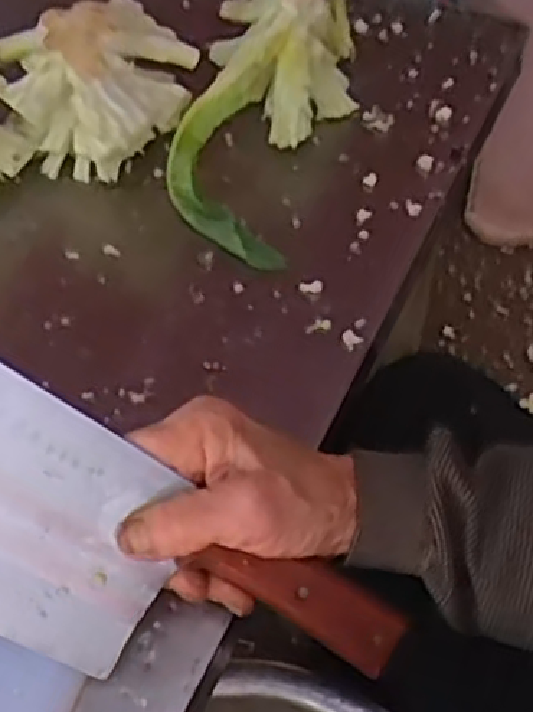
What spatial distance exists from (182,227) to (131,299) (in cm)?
5.6

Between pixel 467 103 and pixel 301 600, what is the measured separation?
1.216ft

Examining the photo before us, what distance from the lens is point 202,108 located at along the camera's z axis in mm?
554

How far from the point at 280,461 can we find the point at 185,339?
0.149 meters

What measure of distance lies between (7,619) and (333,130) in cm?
36.9

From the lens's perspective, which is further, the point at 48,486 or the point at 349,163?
the point at 349,163

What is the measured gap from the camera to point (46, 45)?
538mm

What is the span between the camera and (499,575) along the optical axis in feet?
1.256

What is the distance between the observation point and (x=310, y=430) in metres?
0.482

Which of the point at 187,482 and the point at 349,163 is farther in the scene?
the point at 349,163

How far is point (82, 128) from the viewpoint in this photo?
0.536 meters

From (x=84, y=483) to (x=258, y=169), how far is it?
0.280 metres

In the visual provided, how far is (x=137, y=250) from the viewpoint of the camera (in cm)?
54.9

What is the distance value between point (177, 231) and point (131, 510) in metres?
0.220

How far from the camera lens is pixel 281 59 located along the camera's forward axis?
562mm

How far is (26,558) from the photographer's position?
367mm

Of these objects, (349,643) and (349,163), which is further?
(349,163)

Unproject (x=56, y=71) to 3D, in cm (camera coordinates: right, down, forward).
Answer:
(-11.3, -15.2, 52.7)

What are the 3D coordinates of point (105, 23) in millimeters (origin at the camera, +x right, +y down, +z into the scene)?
(-93, -190, 570)

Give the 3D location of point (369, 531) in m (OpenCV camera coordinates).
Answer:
(0.045, 0.076, 0.394)

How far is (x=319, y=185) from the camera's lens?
0.570 m
